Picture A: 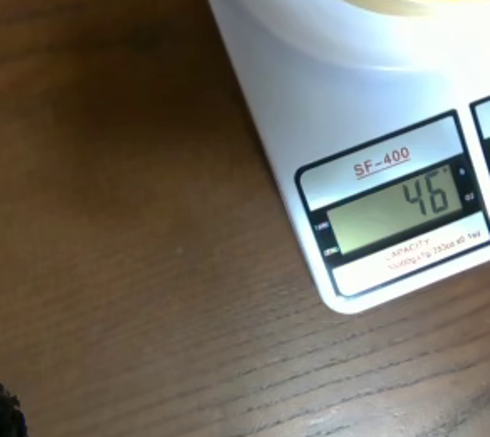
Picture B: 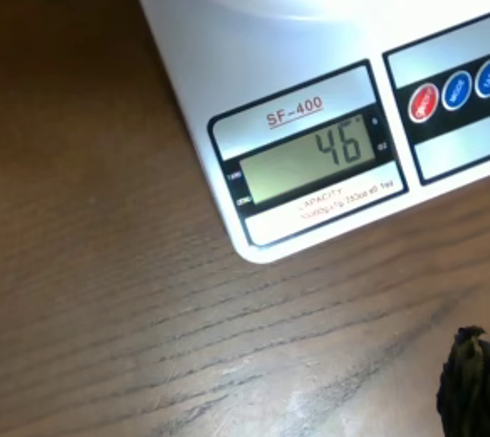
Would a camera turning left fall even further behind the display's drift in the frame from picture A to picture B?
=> No
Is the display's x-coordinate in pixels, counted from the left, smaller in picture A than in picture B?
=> No
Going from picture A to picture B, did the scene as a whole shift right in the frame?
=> No
